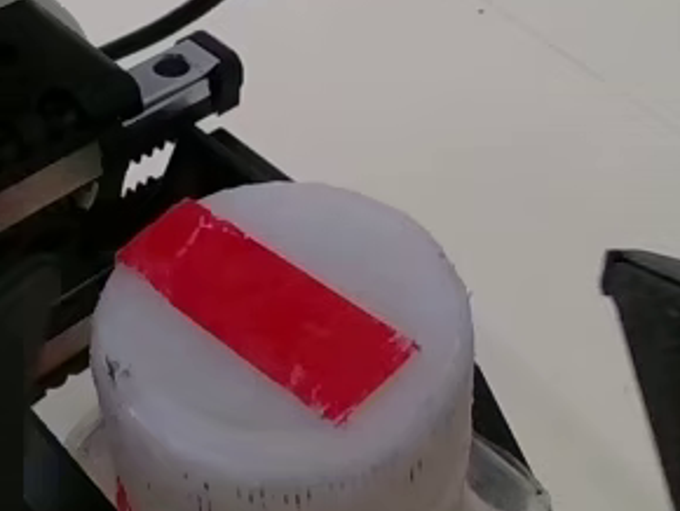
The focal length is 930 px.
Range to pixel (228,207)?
0.121 m
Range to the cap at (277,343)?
0.104 m
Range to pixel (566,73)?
0.430 m
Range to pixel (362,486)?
0.099 m
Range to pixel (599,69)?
0.432 m
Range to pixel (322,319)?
0.105 m
